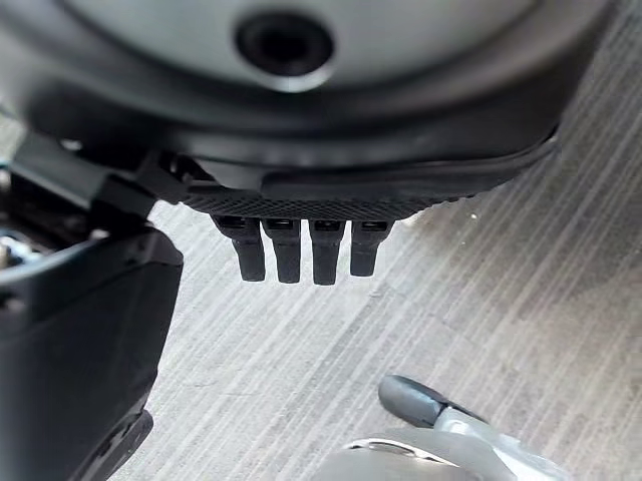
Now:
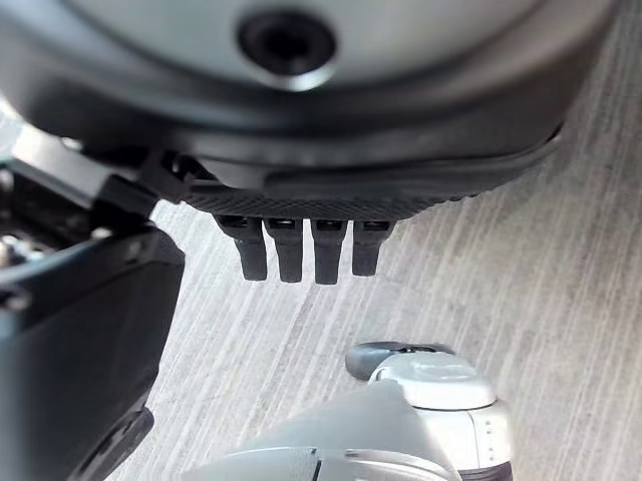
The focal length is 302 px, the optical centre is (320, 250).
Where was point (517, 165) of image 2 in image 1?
on the gripper
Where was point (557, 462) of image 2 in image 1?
out of view
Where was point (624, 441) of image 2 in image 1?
out of view
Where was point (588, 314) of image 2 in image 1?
out of view
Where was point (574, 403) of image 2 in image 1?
out of view
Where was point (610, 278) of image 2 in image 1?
out of view
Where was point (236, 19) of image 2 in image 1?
on the gripper
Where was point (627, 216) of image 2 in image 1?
out of view
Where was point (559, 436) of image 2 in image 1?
out of view
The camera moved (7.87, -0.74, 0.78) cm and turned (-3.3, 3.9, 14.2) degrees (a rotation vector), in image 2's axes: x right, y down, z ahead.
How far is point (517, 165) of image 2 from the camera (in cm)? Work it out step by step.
In image 1: it moves with the camera, so can't triangulate
Estimated depth ≈ 6.9 cm
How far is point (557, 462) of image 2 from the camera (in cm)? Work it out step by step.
In image 1: out of view, so can't triangulate
Estimated depth ≈ 44.5 cm
